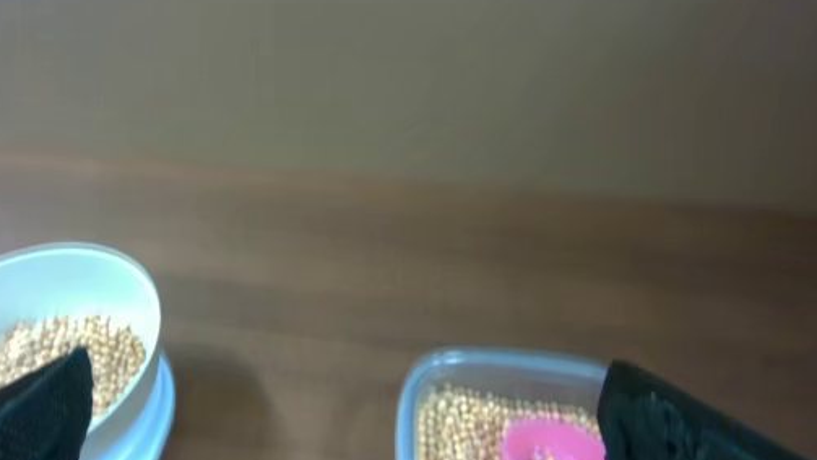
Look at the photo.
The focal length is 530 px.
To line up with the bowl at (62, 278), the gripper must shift left.
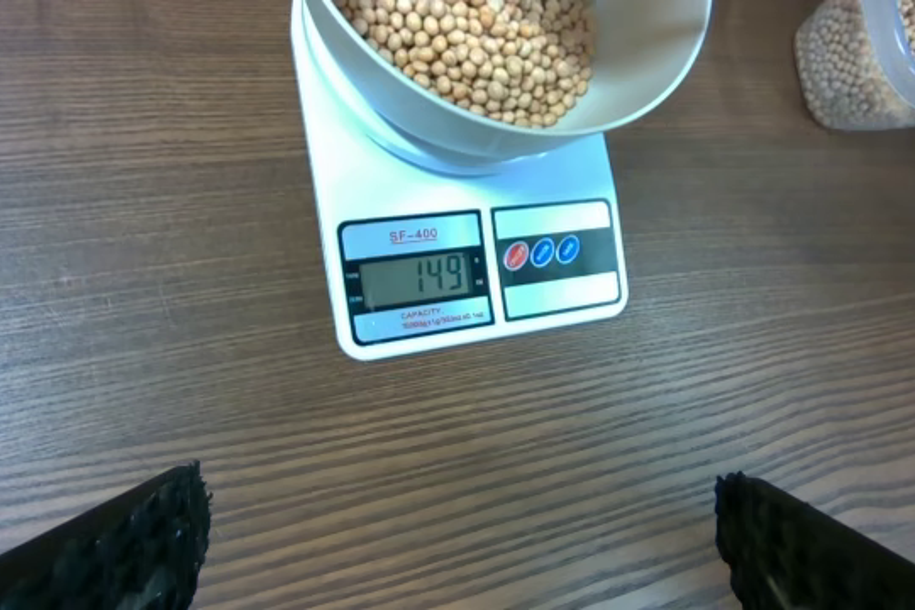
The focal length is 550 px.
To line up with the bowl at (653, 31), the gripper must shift right.
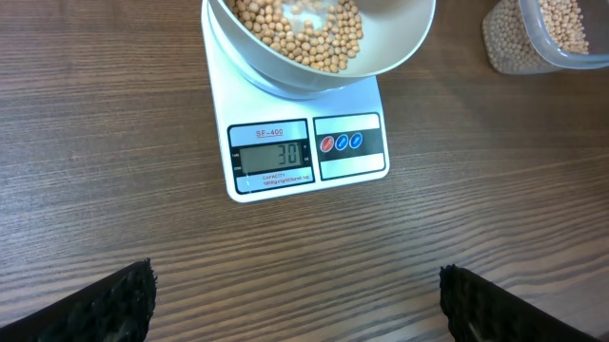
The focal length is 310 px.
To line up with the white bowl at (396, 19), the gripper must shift right.
